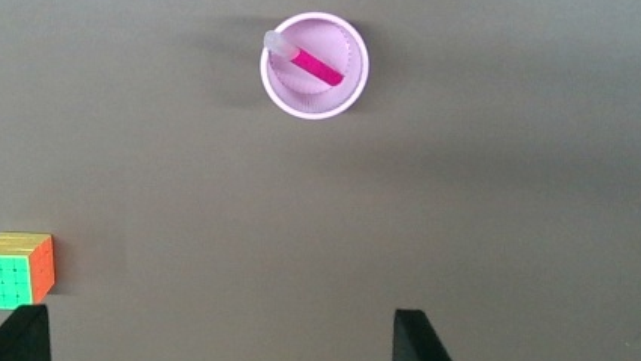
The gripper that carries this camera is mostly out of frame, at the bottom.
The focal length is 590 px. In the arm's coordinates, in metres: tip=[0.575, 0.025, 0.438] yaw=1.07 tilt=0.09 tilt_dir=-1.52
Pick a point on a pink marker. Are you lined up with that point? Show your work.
Pink marker: at (275, 41)
Spot straight below the gripper: (281, 124)
Offset right in the image ≈ 0.001 m
Offset up in the image ≈ 0.084 m
Image right, in the arm's axes = (cos(yaw), sin(yaw)) = (cos(1.07), sin(1.07)) = (0.480, 0.877)
Image up, in the arm's axes = (-sin(yaw), cos(yaw)) = (-0.877, 0.480)
Move = offset right * image right + offset up * image up = 0.001 * (0.480, 0.877) + 0.084 * (-0.877, 0.480) = (-0.073, 0.041) m
Target = tip + move = (0.575, 0.025) + (-0.073, 0.041) = (0.502, 0.066) m
Length of the move = sqrt((-0.073)^2 + 0.041^2) = 0.084 m
Lined up (within 0.02 m)? 0.084 >= 0.02, so no
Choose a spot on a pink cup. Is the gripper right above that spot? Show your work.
Pink cup: at (322, 33)
Spot straight below the gripper: (281, 124)
Offset right in the image ≈ 0.042 m
Offset up in the image ≈ 0.090 m
Image right, in the arm's axes = (cos(yaw), sin(yaw)) = (cos(1.07), sin(1.07)) = (0.480, 0.877)
Image up, in the arm's axes = (-sin(yaw), cos(yaw)) = (-0.877, 0.480)
Move = offset right * image right + offset up * image up = 0.042 * (0.480, 0.877) + 0.090 * (-0.877, 0.480) = (-0.059, 0.080) m
Target = tip + move = (0.575, 0.025) + (-0.059, 0.080) = (0.516, 0.105) m
Length of the move = sqrt((-0.059)^2 + 0.080^2) = 0.099 m
Lined up (within 0.02 m)? 0.099 >= 0.02, so no
